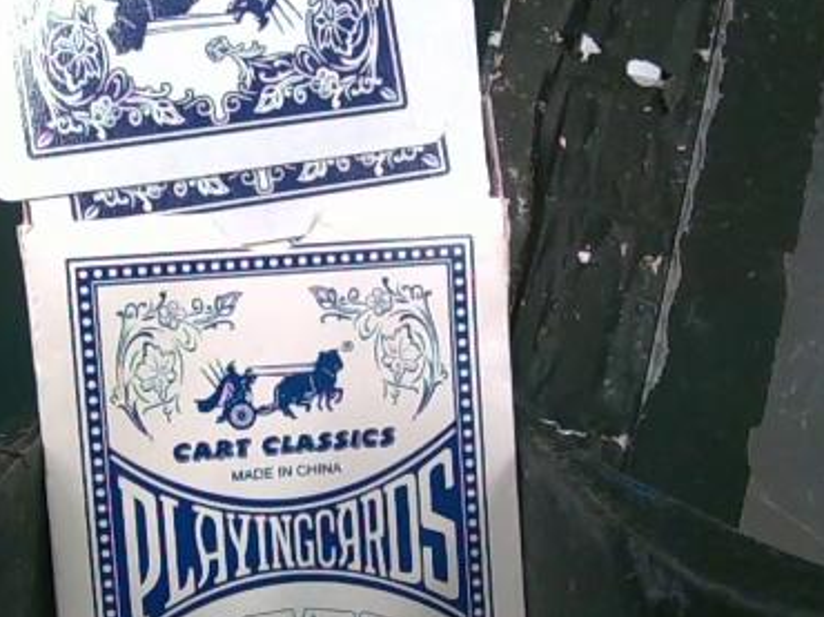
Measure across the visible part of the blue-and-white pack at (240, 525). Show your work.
True size ≈ 6.2 cm
Opposite edges: (54, 538), (514, 507)
Size in pixels = √((514 - 54)² + (538 - 507)²) = 461 px
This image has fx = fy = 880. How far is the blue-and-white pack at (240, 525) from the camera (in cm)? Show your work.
Depth = focal length · true size / size in pixels = 880 · 6.2 / 461 = 11.8 cm
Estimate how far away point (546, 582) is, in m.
0.10
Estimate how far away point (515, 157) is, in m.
0.40
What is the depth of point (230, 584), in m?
0.10
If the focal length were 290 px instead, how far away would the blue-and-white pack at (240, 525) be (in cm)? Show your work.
Depth = focal length · true size / size in pixels = 290 · 6.2 / 461 = 3.9 cm
